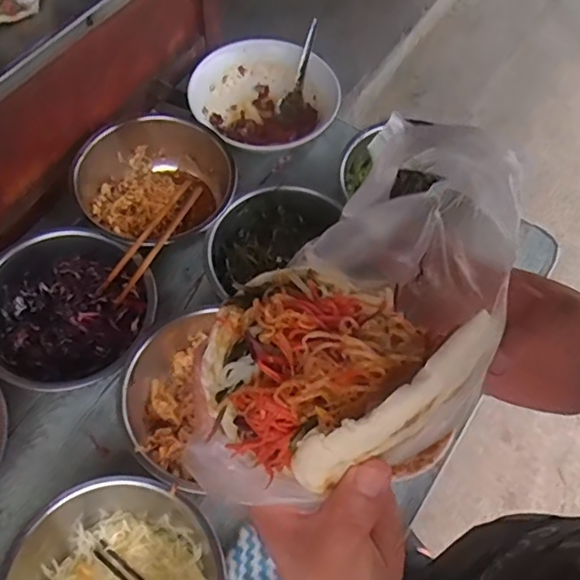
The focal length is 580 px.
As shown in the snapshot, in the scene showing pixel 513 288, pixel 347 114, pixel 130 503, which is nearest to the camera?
pixel 513 288

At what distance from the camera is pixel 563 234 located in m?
1.831

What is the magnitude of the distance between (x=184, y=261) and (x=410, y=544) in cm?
90.2

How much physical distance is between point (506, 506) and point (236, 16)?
5.545 feet

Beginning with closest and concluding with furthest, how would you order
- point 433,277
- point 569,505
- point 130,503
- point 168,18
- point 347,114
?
point 433,277
point 130,503
point 168,18
point 569,505
point 347,114

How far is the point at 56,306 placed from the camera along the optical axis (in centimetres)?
73.1

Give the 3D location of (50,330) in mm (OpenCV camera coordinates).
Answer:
(-291, 50, 706)

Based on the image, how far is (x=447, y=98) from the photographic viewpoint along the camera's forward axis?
2.218 metres

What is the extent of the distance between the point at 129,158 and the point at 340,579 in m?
0.699

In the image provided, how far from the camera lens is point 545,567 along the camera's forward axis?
37.3 centimetres

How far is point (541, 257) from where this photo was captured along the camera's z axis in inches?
34.41

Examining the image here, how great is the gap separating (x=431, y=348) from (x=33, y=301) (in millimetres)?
606

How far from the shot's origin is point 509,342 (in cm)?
33.2

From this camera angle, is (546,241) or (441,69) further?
(441,69)

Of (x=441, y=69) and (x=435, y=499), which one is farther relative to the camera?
(x=441, y=69)

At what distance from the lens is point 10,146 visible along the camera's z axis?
699 millimetres

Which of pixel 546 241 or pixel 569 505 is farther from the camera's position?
pixel 569 505

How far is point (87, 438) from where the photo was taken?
0.683 meters

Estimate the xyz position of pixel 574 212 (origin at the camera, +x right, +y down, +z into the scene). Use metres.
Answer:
(0.932, -0.254, 1.903)

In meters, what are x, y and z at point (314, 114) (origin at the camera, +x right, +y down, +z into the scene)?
(0.038, -0.266, 0.888)

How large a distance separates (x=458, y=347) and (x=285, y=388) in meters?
0.082

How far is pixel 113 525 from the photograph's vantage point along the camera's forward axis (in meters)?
0.618

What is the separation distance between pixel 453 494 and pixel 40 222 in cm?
114.1
